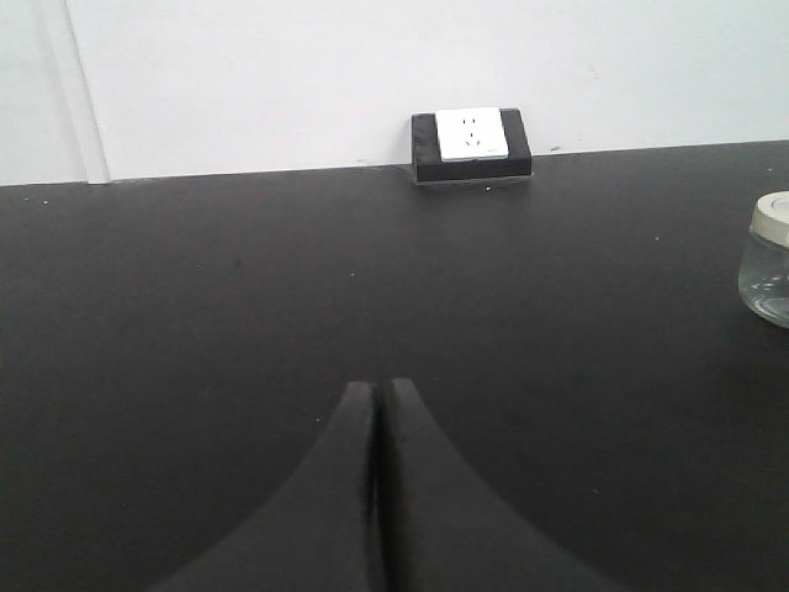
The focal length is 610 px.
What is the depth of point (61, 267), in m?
0.578
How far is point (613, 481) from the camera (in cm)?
31.0
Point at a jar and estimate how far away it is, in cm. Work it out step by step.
Position in the image: (769, 259)
Endpoints: (763, 196), (763, 318)
Span in pixels = 318 - 196 = 122 px
Real span ≈ 8.6 cm
Depth = focal length * real span / span in pixels = 610 * 8.6 / 122 = 43.0 cm
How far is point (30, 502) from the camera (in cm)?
31.2
